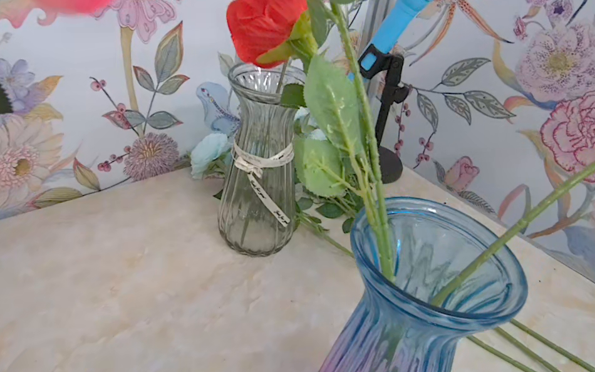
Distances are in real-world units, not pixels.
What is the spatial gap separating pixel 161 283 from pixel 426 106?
0.586 metres

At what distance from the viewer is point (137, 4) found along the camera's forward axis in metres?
0.524

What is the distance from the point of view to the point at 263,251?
536 millimetres

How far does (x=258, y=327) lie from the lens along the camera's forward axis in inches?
18.03

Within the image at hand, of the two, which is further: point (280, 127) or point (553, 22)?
point (553, 22)

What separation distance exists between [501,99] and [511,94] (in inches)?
0.65

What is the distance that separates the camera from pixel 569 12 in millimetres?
622

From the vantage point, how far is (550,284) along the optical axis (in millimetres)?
594

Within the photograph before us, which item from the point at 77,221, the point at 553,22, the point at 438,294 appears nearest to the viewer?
the point at 438,294

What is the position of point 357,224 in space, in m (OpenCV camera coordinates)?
(0.036, 0.022, 0.268)

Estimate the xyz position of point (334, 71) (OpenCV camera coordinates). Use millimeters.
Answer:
(22, -67, 265)

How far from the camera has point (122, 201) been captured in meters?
0.589

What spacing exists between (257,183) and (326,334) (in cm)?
17.4

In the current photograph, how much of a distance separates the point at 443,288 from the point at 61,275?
0.412 metres

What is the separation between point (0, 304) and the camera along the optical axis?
0.426m

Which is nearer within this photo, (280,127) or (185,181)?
(280,127)

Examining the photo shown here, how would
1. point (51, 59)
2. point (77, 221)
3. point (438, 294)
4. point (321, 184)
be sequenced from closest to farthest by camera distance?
point (321, 184)
point (438, 294)
point (51, 59)
point (77, 221)

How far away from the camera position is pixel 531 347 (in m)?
0.501

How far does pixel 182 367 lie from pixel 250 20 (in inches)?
12.08

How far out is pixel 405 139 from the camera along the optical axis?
2.891 feet

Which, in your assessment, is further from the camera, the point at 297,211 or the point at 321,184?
the point at 297,211

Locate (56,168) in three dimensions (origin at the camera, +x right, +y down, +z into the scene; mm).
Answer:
(-328, -23, 549)

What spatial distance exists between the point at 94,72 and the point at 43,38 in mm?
70
